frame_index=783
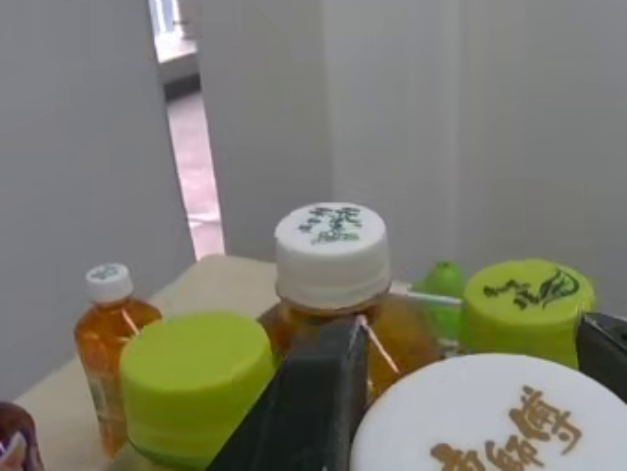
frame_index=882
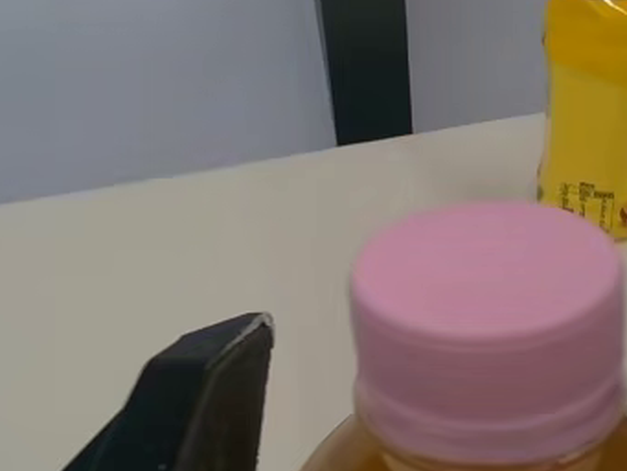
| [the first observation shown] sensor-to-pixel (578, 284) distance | 174 millimetres. |
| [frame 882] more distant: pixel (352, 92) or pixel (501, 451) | Pixel (352, 92). |
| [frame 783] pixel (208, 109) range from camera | 928 millimetres. |
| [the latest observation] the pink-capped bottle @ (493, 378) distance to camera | 67 millimetres. |
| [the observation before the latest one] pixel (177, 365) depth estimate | 147 millimetres. |
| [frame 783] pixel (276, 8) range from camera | 826 millimetres. |
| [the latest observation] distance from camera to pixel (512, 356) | 65 millimetres. |
